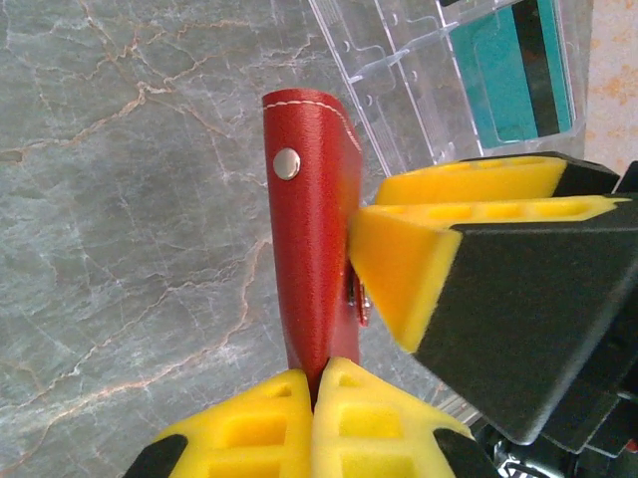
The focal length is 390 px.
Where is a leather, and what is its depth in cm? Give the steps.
Location: (313, 204)
Endpoints: (308, 89), (330, 356)
Span in the image = √((330 - 308)² + (356 - 89)²) = 268 px
Actual span ≈ 5.9 cm
Depth = focal length × actual span / span in the image = 390 × 5.9 / 268 = 8.6 cm
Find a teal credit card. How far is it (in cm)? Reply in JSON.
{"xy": [508, 52], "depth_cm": 23.4}
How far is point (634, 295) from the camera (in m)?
0.08
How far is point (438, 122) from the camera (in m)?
0.32
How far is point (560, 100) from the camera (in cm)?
23.9
